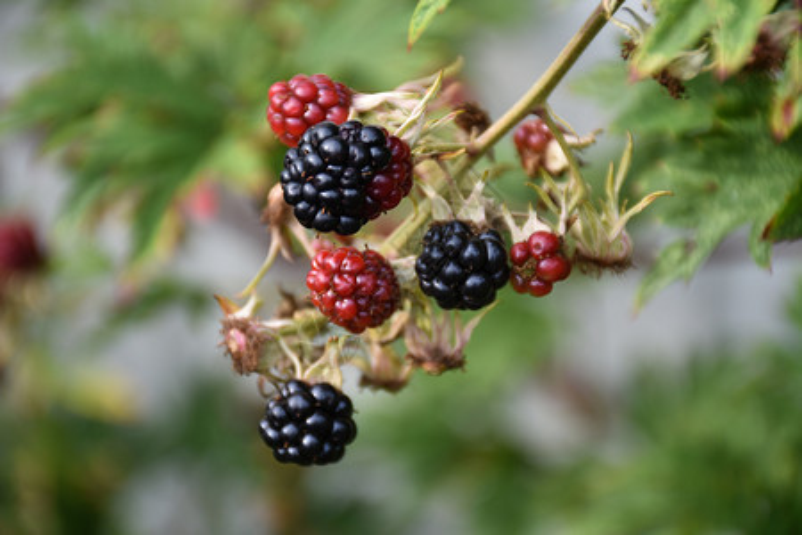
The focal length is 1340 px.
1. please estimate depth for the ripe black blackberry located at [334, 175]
22.4 centimetres
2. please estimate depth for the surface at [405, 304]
24.8 centimetres
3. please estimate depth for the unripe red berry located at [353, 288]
23.2 centimetres
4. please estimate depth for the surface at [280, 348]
25.4 centimetres
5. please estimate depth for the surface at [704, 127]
27.2 centimetres
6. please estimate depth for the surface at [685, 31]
21.6 centimetres
